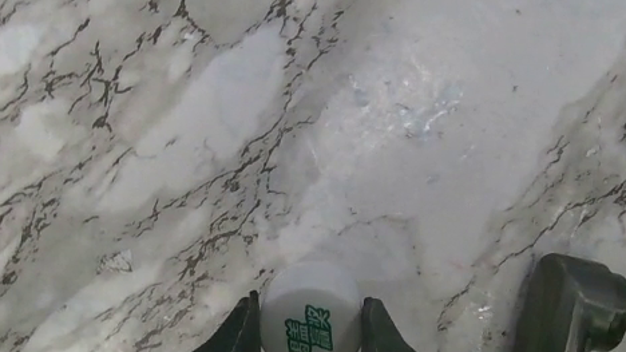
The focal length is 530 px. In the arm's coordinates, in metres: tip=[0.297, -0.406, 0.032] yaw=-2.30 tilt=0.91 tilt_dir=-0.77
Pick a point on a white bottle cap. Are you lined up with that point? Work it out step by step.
White bottle cap: pixel (312, 301)
Where the gripper would land if lowered vertically: (315, 308)
Error right in the image ≈ -0.001 m
Error up in the image ≈ 0.003 m
Image right, in the arm's axes = (cos(yaw), sin(yaw)) = (cos(-2.30), sin(-2.30)) = (-0.666, -0.746)
Image up, in the arm's axes = (-sin(yaw), cos(yaw)) = (0.746, -0.666)
Move = error right · image right + error up · image up = -0.001 · (-0.666, -0.746) + 0.003 · (0.746, -0.666) = (0.003, -0.001) m
Target = tip + move = (0.297, -0.406) + (0.003, -0.001) = (0.300, -0.407) m
Distance to move = √(0.003² + (-0.001)²) = 0.003 m
Lined up (within 0.02 m)? 0.003 < 0.02, so yes
